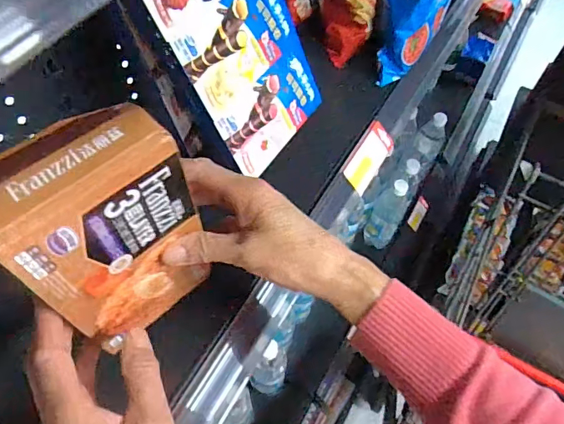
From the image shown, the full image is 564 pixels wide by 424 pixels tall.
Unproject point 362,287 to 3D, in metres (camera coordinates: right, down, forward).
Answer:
(0.053, 0.049, 0.312)

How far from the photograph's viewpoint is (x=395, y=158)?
3.144 ft

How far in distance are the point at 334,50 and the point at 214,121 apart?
0.236 metres

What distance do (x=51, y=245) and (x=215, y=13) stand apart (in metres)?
0.249

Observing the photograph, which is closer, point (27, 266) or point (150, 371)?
point (27, 266)

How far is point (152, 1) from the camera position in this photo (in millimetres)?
345

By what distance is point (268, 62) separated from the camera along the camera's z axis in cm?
45.2

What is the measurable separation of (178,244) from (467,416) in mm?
214

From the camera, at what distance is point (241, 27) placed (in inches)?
16.47

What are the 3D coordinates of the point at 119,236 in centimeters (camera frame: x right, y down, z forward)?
(-9.9, 1.4, 28.5)

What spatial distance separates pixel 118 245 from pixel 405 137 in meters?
0.801

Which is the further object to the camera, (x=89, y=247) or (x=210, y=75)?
(x=210, y=75)

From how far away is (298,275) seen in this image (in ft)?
1.039

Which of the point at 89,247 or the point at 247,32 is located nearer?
the point at 89,247

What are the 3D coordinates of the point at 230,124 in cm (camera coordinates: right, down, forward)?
(-4.9, -8.4, 43.5)

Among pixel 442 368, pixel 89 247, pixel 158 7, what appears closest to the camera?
pixel 89 247

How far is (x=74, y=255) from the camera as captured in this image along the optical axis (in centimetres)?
26.5

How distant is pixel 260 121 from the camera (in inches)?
18.28

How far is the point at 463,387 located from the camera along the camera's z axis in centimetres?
29.3

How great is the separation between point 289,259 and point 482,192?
3.159ft

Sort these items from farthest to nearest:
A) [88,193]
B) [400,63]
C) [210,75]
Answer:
[400,63], [210,75], [88,193]

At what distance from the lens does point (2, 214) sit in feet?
0.752

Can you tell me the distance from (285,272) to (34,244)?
152 millimetres
